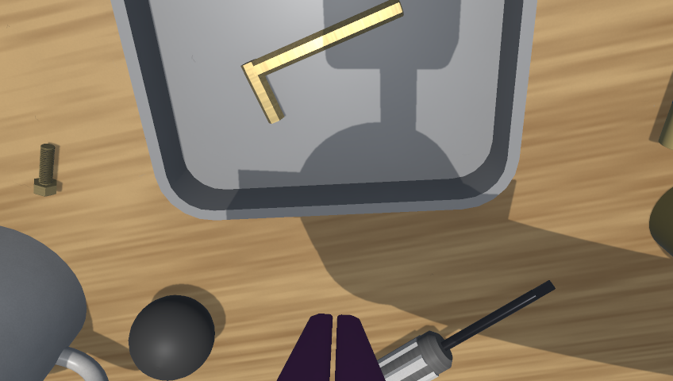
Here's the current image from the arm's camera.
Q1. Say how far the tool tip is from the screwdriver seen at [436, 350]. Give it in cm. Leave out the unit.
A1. 16.4

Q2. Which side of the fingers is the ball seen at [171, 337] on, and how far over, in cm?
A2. left: 8.2

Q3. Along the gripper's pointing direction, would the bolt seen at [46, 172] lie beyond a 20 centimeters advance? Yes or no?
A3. No.

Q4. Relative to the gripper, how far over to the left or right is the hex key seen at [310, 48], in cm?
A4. left: 1.3

